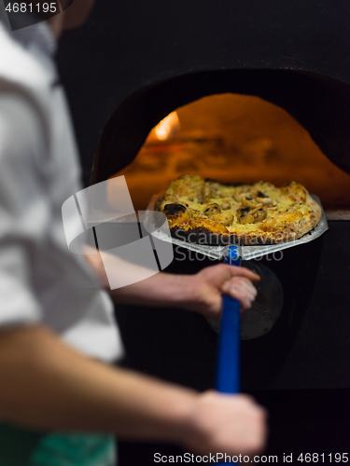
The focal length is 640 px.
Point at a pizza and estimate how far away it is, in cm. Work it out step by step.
Position in the image: (237, 212)
Opposite edges: (155, 208), (319, 215)
Size in the image = √((319 − 155)² + (215 − 208)²) = 164 px
Real size ≈ 30.0 cm
Depth = focal length × real size / size in the image = 640 × 30.0 / 164 = 117.1 cm
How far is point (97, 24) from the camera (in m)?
1.101
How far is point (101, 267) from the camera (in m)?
0.929
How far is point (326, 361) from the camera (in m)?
1.212
